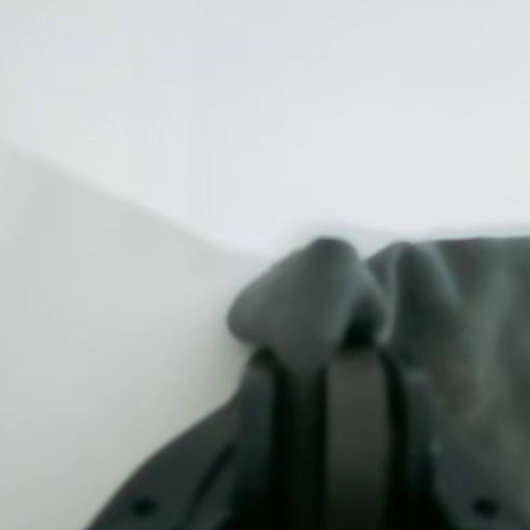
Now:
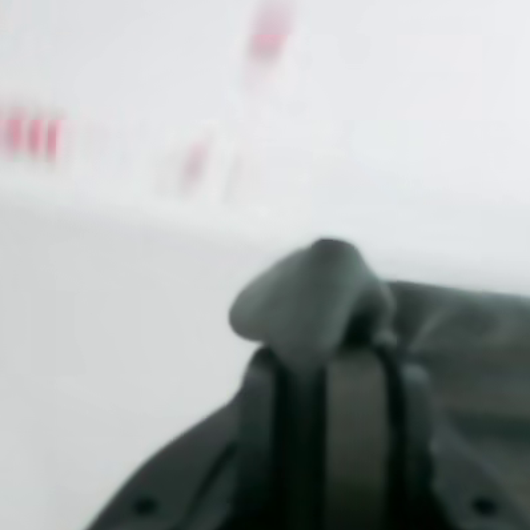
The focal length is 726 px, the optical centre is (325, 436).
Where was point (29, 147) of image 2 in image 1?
out of view
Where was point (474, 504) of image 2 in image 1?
on the gripper
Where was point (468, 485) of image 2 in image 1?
on the gripper
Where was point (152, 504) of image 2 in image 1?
on the gripper
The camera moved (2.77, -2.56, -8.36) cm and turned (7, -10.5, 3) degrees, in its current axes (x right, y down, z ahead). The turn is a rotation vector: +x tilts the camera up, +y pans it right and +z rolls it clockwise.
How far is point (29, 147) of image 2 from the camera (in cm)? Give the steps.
Same point in image 1: out of view, so can't triangulate
Depth by eye ~ 20.2 cm
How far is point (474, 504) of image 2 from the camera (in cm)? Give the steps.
Same point in image 1: it moves with the camera, so can't triangulate
Depth by eye ~ 8.8 cm
